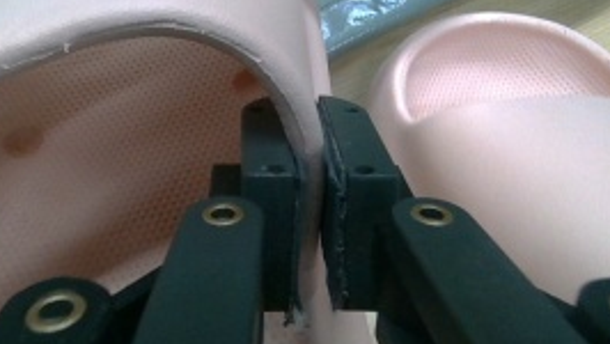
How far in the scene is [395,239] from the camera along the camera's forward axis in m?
0.074

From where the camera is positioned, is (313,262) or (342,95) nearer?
(313,262)

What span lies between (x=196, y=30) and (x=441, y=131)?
3.71 inches

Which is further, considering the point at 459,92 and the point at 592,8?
the point at 592,8

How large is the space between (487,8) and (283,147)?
0.192 m

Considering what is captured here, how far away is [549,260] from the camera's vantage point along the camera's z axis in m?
0.117

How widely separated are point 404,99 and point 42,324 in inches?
5.40

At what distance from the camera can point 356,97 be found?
0.213m

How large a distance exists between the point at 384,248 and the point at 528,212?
6.2 centimetres

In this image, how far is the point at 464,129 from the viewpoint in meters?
0.147

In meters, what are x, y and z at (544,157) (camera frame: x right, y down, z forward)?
(0.061, -0.004, 0.131)

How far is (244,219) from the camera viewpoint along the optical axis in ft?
0.242

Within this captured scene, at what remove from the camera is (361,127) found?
9.8cm

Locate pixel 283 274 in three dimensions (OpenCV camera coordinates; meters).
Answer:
(-0.004, 0.017, 0.082)

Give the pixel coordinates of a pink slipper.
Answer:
[69,102]

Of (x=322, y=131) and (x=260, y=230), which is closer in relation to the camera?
(x=260, y=230)

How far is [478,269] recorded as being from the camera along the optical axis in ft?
0.214

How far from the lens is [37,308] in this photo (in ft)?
0.197
